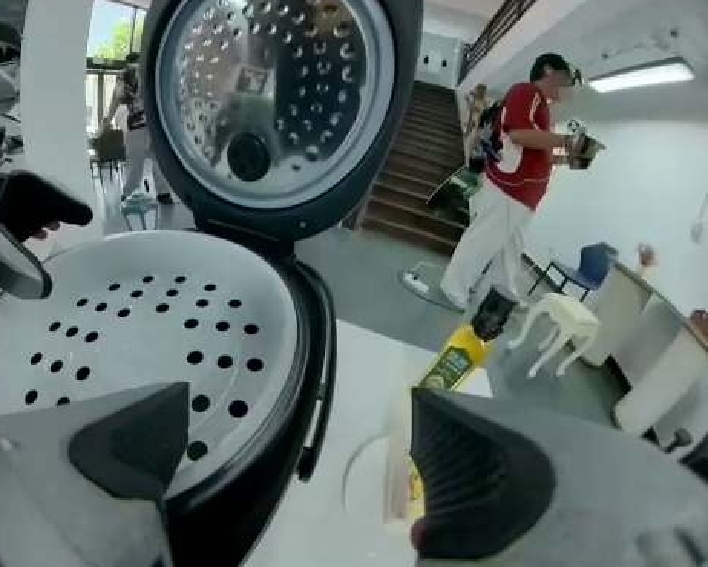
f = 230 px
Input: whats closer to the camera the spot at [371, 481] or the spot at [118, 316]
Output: the spot at [118, 316]
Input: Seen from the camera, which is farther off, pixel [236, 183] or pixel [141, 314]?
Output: pixel [236, 183]
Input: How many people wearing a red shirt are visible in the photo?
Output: There is one person wearing a red shirt.
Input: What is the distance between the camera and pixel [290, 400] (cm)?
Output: 11.3 cm
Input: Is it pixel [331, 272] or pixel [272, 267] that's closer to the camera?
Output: pixel [272, 267]
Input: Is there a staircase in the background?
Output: Yes, there is a staircase in the background.
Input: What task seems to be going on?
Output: Handling a steamer tray at a rice cooker.
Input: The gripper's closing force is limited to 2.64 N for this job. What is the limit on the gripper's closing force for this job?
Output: The gripper's closing force is limited to 2.64 N.
